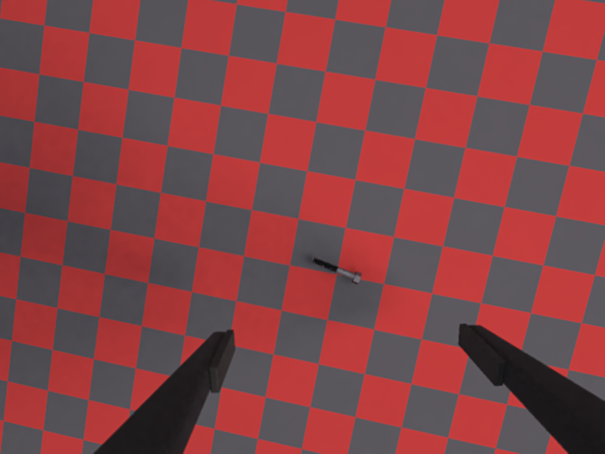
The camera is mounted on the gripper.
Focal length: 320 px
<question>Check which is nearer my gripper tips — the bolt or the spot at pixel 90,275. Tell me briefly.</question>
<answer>The closer one is the bolt.</answer>
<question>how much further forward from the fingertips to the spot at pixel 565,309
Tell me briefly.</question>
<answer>The spot at pixel 565,309 is 1 in ahead.</answer>
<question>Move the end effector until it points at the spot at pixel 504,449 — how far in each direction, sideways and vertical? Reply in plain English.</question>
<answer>3 in to the right and 3 in down in the gripper's frame.</answer>
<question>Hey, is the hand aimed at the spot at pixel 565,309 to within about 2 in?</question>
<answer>no</answer>
